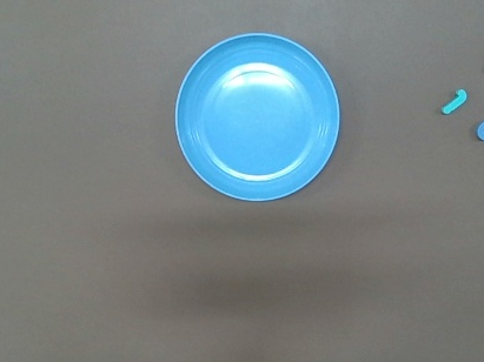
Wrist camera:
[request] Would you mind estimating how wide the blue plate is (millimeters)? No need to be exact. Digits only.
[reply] 196
